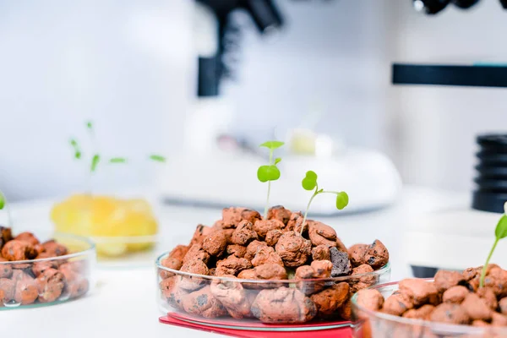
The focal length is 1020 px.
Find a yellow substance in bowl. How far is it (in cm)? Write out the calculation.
Position in the image: (107, 222)
Opposite edges: (51, 210), (156, 232)
Span in pixels = √((156 - 51)² + (232 - 210)²) = 107 px
Physical span ≈ 6.2 cm
Depth = focal length · physical span / span in pixels = 1020 · 6.2 / 107 = 59.1 cm
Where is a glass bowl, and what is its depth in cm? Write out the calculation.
Position in the image: (260, 300)
Opposite edges: (157, 298), (387, 280)
Span in pixels = √((387 - 157)² + (298 - 280)²) = 231 px
Physical span ≈ 9.7 cm
Depth = focal length · physical span / span in pixels = 1020 · 9.7 / 231 = 42.8 cm
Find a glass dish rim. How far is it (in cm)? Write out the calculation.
Position in the image: (266, 281)
Opposite edges: (156, 266), (389, 269)
Span in pixels = √((389 - 156)² + (269 - 266)²) = 233 px
Physical span ≈ 10.2 cm
Depth = focal length · physical span / span in pixels = 1020 · 10.2 / 233 = 44.7 cm
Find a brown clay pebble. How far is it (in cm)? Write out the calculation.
Position in the image: (283, 306)
Opposite edges: (252, 304), (316, 308)
Span in pixels = √((316 - 252)² + (308 - 304)²) = 64 px
Physical span ≈ 2.7 cm
Depth = focal length · physical span / span in pixels = 1020 · 2.7 / 64 = 43.0 cm
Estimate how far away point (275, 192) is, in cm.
75.6
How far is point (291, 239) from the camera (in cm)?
42.9
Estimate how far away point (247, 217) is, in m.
0.460
